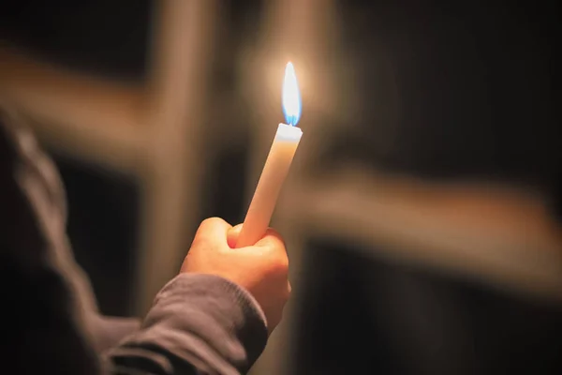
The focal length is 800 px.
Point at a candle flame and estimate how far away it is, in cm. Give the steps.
Location: (291, 96)
Endpoints: (289, 61), (293, 126)
Apparent size = sqrt((293 - 289)**2 + (126 - 61)**2) = 65 px
Real size ~ 5.0 cm
Distance from the camera = focal length * real size / apparent size = 800 * 5.0 / 65 = 61.5 cm
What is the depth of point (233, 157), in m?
0.759
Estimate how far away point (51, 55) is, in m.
0.732
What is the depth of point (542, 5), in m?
0.741
